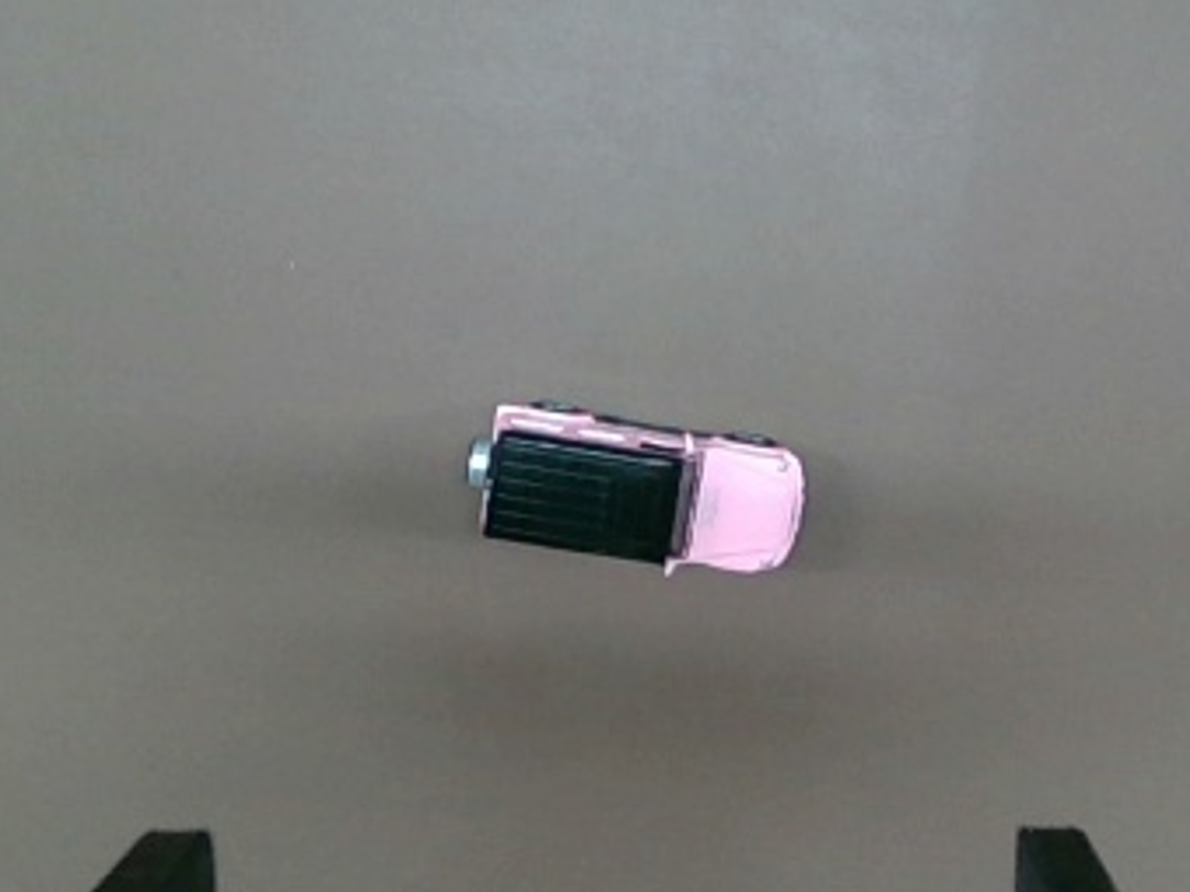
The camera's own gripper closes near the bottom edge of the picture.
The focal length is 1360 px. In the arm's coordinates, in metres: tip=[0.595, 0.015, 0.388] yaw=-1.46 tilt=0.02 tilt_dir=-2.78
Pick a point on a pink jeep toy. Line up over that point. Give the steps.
Pink jeep toy: pixel (589, 484)
Spot straight below the gripper: (674, 390)
Offset right in the image ~ -0.032 m
Offset up in the image ~ -0.028 m
Image right, in the arm's axes = (cos(yaw), sin(yaw)) = (cos(-1.46), sin(-1.46)) = (0.111, -0.994)
Image up, in the arm's axes = (-sin(yaw), cos(yaw)) = (0.994, 0.111)
Move = offset right * image right + offset up * image up = -0.032 * (0.111, -0.994) + (-0.028) * (0.994, 0.111) = (-0.031, 0.029) m
Goal = tip + move = (0.595, 0.015) + (-0.031, 0.029) = (0.564, 0.044) m
Length of the move = sqrt((-0.031)**2 + 0.029**2) = 0.042 m
Lined up already (within 0.02 m)? 0.042 >= 0.02, so no
